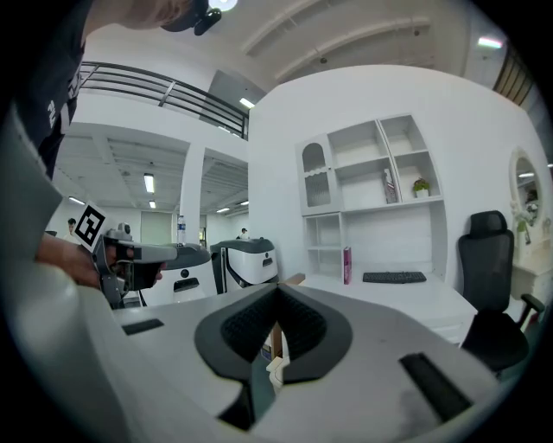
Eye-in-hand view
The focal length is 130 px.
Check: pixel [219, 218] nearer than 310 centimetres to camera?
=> No.
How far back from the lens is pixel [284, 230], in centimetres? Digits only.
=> 163
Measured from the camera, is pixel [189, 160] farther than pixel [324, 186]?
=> Yes.
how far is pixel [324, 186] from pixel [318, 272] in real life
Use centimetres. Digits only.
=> 79
